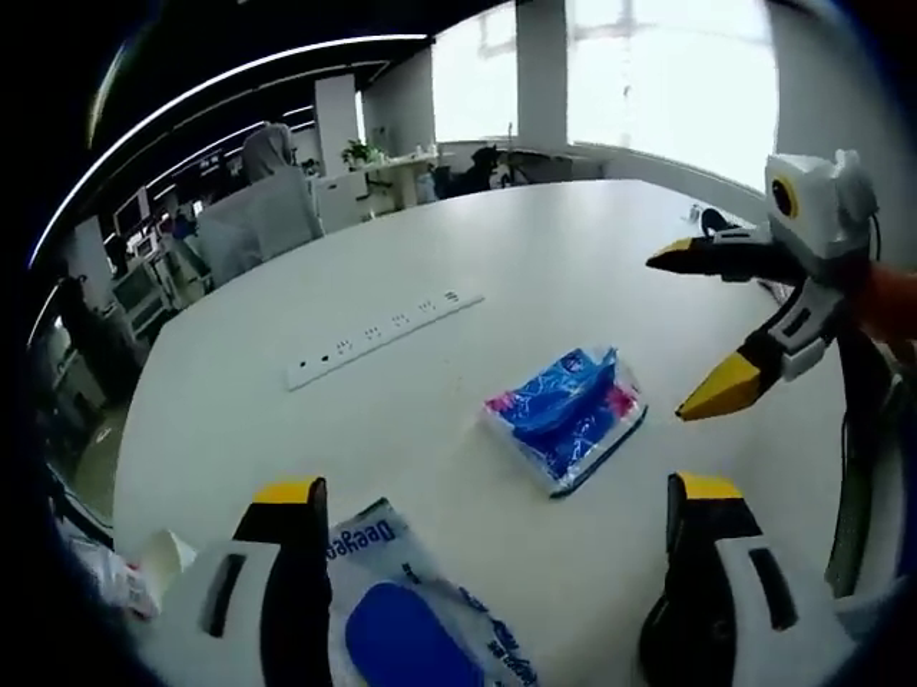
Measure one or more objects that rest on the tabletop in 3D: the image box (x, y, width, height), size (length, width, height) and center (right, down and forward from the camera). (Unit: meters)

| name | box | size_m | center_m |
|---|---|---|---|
| blue white plastic package | [484, 346, 162, 152] | [0.164, 0.104, 0.038] | [0.109, 0.051, 0.250] |

